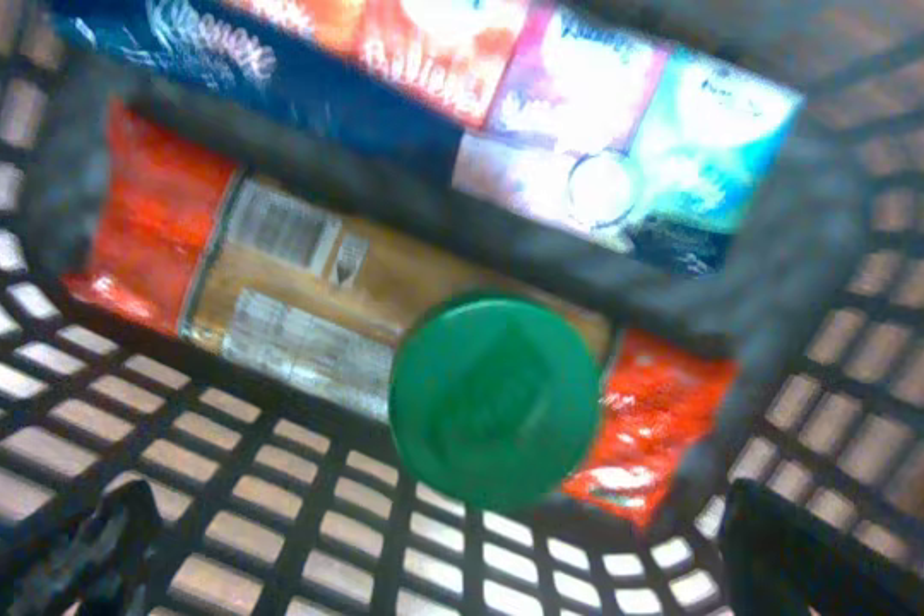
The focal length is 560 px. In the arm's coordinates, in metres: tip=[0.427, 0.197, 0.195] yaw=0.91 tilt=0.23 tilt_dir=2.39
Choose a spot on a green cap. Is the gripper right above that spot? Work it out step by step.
Green cap: pixel (495, 377)
Going straight down, the gripper lands at: (442, 379)
Error right in the image ~ 0.015 m
Error up in the image ~ 0.000 m
Image right, in the arm's axes = (cos(yaw), sin(yaw)) = (cos(0.91), sin(0.91)) = (0.614, 0.790)
Image up, in the arm's axes = (-sin(yaw), cos(yaw)) = (-0.790, 0.614)
Move = error right * image right + error up * image up = 0.015 * (0.614, 0.790) + 0.000 * (-0.790, 0.614) = (0.009, 0.012) m
Target = tip + move = (0.427, 0.197) + (0.009, 0.012) = (0.436, 0.209) m
Distance to move = sqrt(0.009**2 + 0.012**2) = 0.015 m
Lined up (within 0.02 m)? 0.015 < 0.02, so yes
